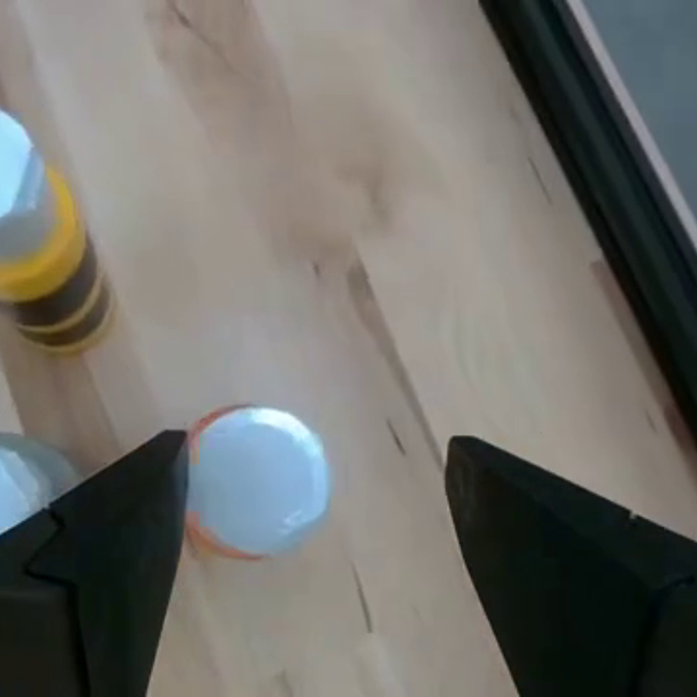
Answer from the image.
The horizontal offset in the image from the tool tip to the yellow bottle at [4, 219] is 61 mm left.
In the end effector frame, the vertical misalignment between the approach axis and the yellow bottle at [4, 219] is 37 mm up.
